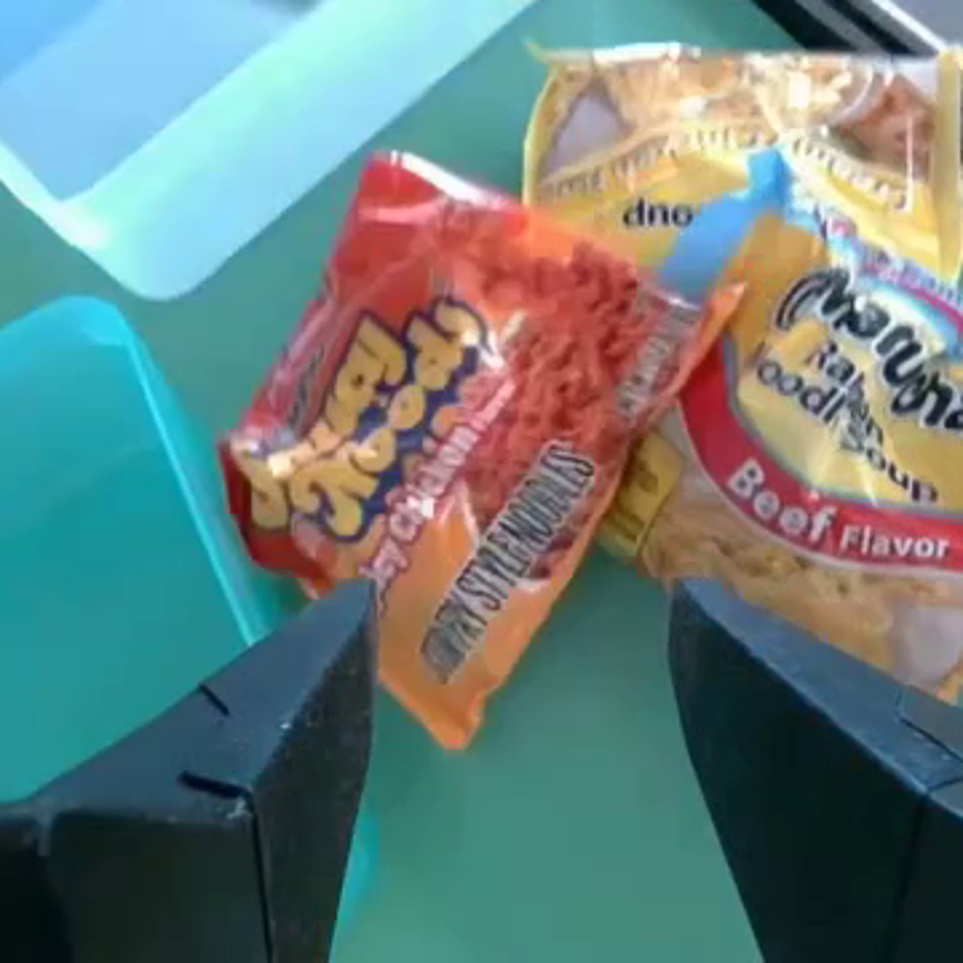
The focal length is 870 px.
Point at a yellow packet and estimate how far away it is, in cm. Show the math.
Pixel: (659, 111)
Edge pixels: (525, 159), (961, 163)
Apparent span = √((961 − 525)² + (163 − 159)²) = 436 px
Real span ≈ 13.6 cm
Distance = focal length × real span ÷ apparent span = 870 × 13.6 ÷ 436 = 27.1 cm
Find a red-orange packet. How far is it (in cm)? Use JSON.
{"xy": [493, 351], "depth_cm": 23.3}
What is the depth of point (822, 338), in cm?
22.0
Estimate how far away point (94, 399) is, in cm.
28.3
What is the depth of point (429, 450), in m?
0.231
